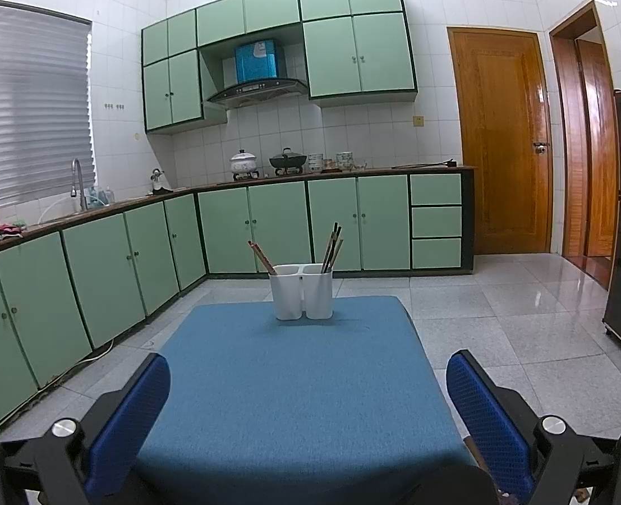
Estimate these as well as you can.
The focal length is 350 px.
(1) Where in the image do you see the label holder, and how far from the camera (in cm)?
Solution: This photo doesn't show any label holder.
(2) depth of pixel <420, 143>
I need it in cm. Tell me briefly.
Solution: Around 272 centimetres.
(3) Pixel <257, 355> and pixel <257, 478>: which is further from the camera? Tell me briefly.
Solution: That would be pixel <257, 355>.
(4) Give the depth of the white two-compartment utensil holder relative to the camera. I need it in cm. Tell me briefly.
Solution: Its depth is about 83 centimetres.
